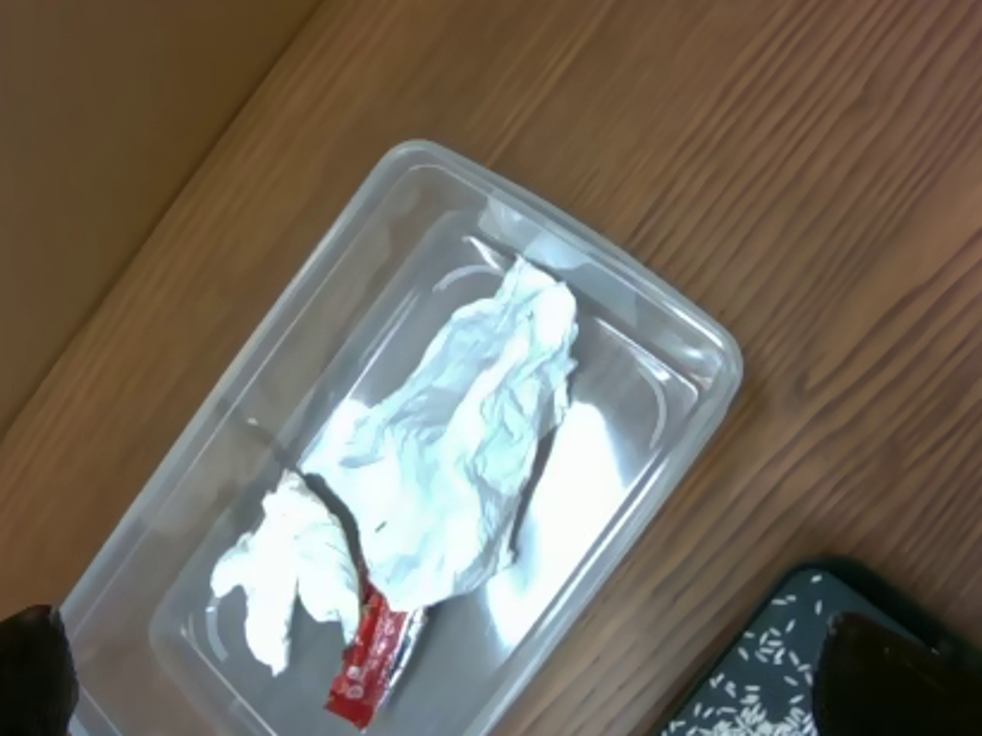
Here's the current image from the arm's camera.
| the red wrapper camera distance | 387 mm |
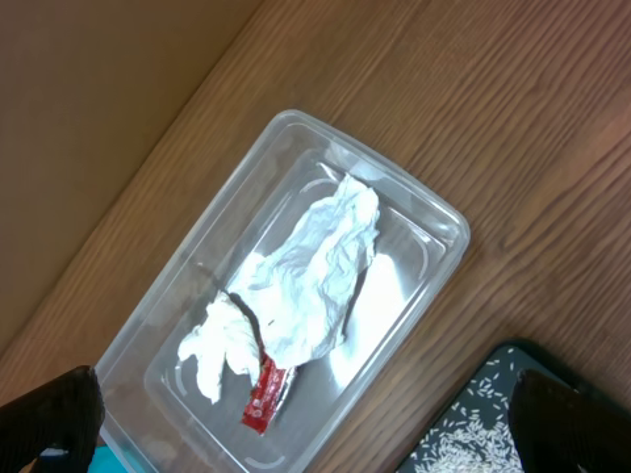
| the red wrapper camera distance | 387 mm |
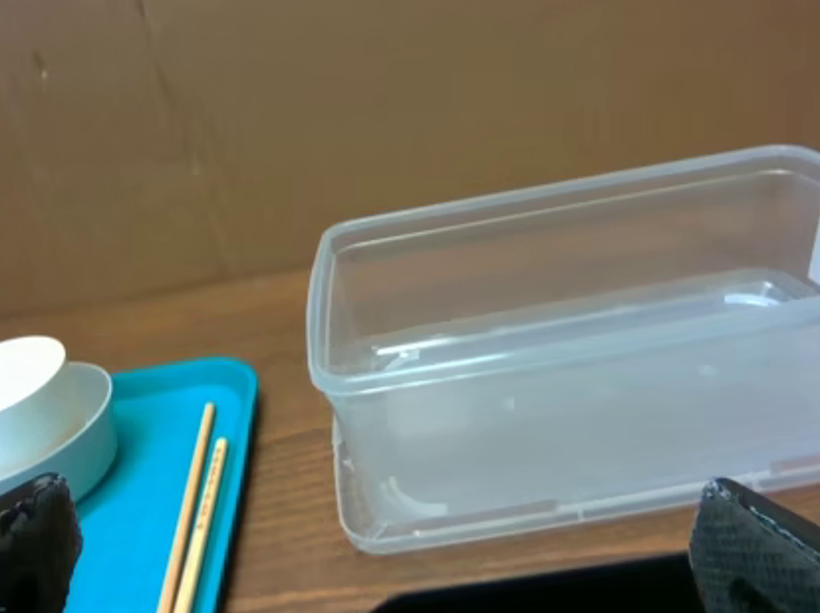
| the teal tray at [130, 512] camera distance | 368 mm |
